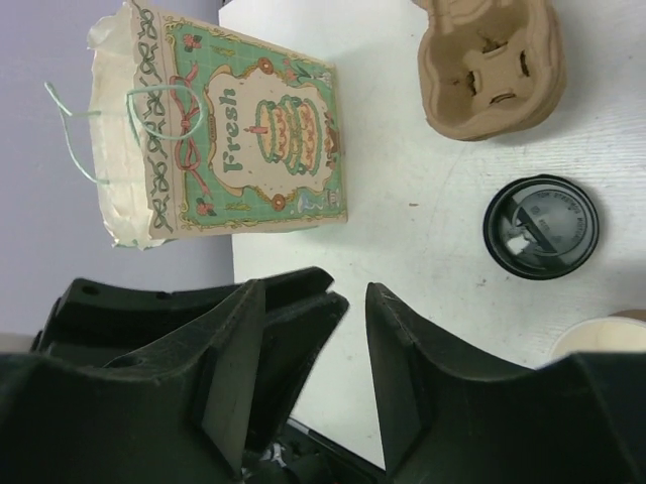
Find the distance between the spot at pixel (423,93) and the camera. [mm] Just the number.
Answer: 348
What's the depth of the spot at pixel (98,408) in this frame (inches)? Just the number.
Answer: 2
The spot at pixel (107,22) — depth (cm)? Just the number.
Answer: 36
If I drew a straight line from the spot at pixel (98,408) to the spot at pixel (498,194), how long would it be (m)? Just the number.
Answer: 0.37
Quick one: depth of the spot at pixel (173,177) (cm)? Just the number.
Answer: 35
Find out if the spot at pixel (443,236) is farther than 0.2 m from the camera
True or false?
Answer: True.
